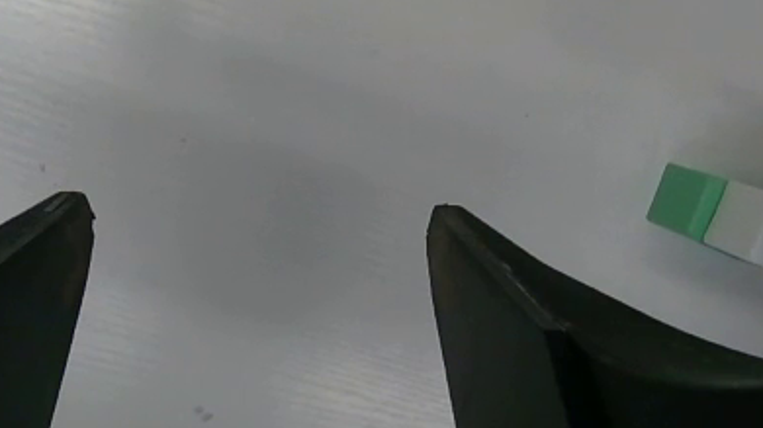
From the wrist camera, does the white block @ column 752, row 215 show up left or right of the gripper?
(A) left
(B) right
B
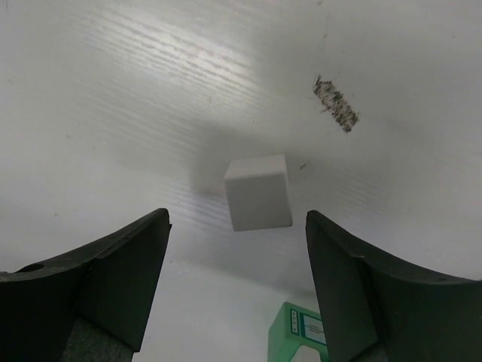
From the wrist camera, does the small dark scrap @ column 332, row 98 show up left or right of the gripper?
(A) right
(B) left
A
